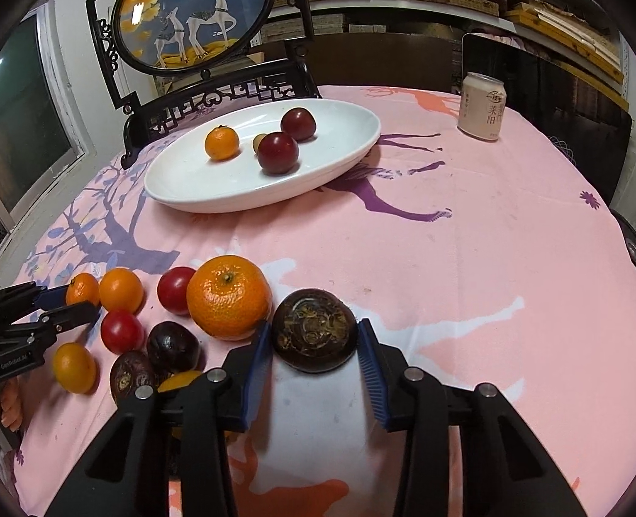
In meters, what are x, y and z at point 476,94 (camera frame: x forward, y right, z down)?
(0.227, 0.201, -0.210)

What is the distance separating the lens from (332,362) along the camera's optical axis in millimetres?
108

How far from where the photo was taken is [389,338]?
0.122 m

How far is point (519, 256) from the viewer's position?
0.140 metres

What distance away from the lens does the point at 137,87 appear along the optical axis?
2.909 feet

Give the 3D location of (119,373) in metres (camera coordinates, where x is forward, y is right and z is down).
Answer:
(0.100, -0.112, 0.065)

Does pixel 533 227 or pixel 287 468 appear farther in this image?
pixel 533 227

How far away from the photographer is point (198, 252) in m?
0.179

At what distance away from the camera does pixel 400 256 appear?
6.13 inches

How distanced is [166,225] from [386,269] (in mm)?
196

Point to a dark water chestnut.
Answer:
(315, 329)

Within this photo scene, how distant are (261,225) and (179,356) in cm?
11.3

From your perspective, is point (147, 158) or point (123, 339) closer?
point (123, 339)

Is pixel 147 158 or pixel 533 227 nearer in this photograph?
pixel 533 227

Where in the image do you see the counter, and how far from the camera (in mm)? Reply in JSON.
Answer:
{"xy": [486, 239], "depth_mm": 154}

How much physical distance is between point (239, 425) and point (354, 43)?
118.4 centimetres

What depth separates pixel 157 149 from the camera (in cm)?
36.6

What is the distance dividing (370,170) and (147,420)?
237 mm

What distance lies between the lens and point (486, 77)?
8.67 inches
